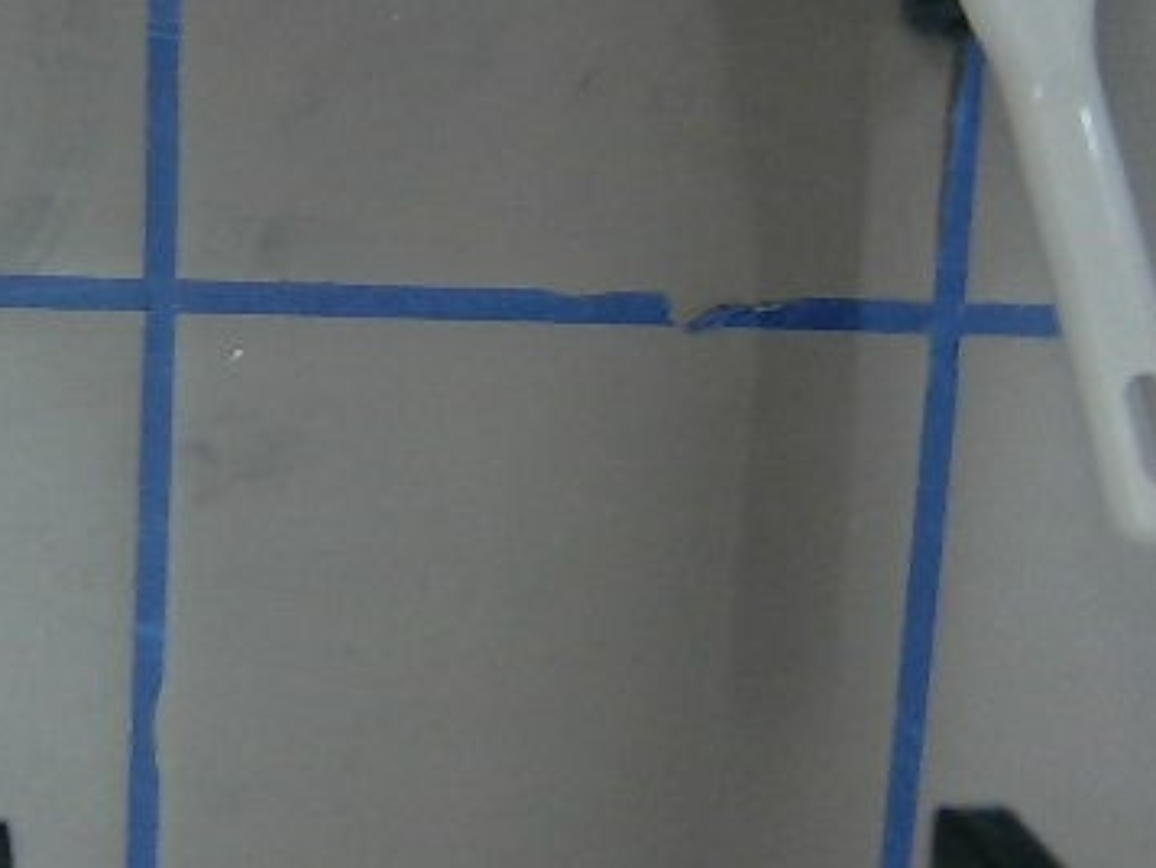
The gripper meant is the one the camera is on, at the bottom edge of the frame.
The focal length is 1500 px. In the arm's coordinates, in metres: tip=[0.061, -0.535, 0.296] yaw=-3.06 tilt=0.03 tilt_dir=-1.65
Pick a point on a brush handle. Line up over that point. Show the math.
Brush handle: pixel (1112, 322)
Spot straight below the gripper: (392, 436)
Error right in the picture ≈ 0.180 m
Error up in the picture ≈ 0.037 m
Picture right, in the arm's axes = (cos(yaw), sin(yaw)) = (cos(-3.06), sin(-3.06)) = (-0.997, -0.082)
Picture up, in the arm's axes = (-sin(yaw), cos(yaw)) = (0.082, -0.997)
Move = error right · picture right + error up · picture up = 0.180 · (-0.997, -0.082) + 0.037 · (0.082, -0.997) = (-0.176, -0.052) m
Goal = tip + move = (0.061, -0.535) + (-0.176, -0.052) = (-0.115, -0.587) m
Distance to move = √((-0.176)² + (-0.052)²) = 0.184 m
Lined up before the move (within 0.02 m)? 0.184 ≥ 0.02, so no
